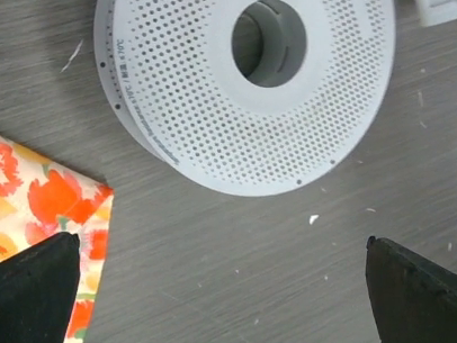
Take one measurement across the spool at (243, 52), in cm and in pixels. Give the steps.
Real span ≈ 20.7 cm
Endpoints: (96, 52), (393, 52)
Apparent span = 393 − 96 = 297 px
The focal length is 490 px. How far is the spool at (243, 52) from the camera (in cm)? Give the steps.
Depth = focal length × real span / apparent span = 490 × 20.7 / 297 = 34.2 cm
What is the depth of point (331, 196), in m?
0.439
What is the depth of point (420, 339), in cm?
10.6
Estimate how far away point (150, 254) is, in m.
0.380
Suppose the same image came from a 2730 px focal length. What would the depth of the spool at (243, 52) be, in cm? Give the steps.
Depth = focal length × real span / apparent span = 2730 × 20.7 / 297 = 190.3 cm
